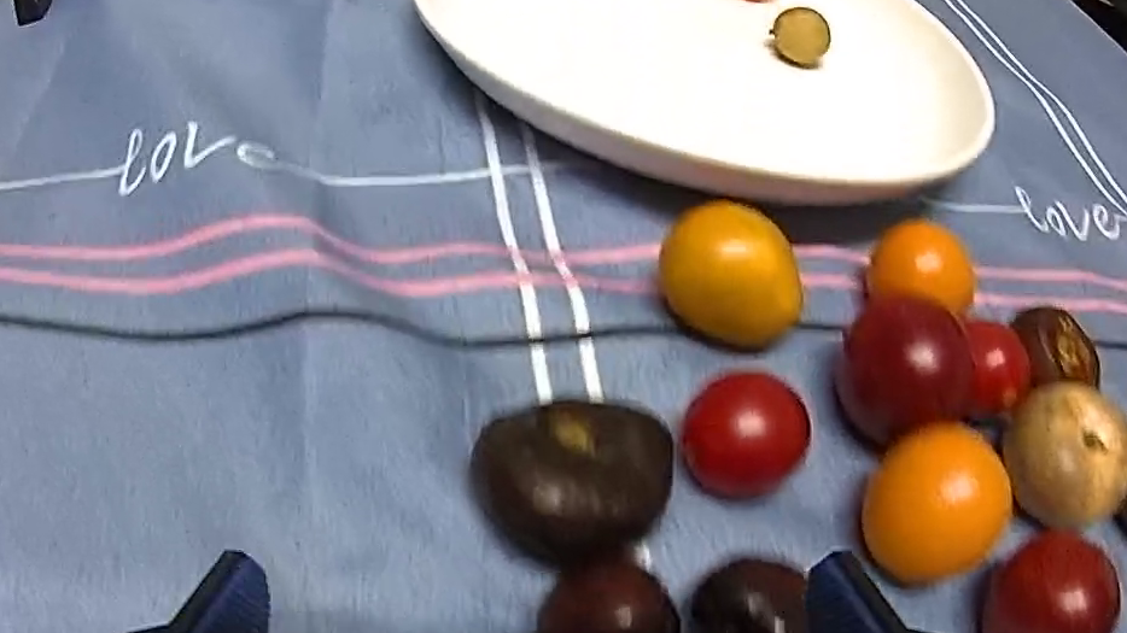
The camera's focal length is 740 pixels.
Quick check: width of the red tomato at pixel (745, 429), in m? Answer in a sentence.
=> The red tomato at pixel (745, 429) is roughly 0.03 m across.
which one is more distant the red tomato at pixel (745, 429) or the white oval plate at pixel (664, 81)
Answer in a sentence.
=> Seen from the camera, of the red tomato at pixel (745, 429) and the white oval plate at pixel (664, 81) the further one is the white oval plate.
